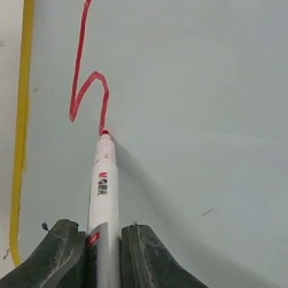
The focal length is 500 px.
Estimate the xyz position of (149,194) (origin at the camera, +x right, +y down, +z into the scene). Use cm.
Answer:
(0.2, 2.1, 20.8)

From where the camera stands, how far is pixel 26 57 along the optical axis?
23.7cm

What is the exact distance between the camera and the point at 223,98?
179mm

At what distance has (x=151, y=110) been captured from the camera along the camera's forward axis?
0.199 m

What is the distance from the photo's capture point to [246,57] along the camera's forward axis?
0.170 m

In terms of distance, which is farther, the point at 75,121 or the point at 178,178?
the point at 75,121

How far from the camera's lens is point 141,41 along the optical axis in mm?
194

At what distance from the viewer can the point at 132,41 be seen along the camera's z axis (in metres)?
0.197

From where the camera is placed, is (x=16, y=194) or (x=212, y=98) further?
(x=16, y=194)

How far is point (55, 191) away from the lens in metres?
0.245

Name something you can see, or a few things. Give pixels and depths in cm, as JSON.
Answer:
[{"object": "white marker", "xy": [101, 195], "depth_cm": 16.4}]

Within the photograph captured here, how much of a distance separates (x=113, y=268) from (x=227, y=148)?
7.6cm

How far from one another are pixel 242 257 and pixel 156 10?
0.319ft

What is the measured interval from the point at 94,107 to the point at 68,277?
0.428ft

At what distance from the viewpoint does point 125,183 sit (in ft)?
0.707

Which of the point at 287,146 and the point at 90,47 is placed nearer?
the point at 287,146

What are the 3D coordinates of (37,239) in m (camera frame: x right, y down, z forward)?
(-0.058, 0.051, 0.263)

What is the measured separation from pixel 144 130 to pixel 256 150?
0.159ft
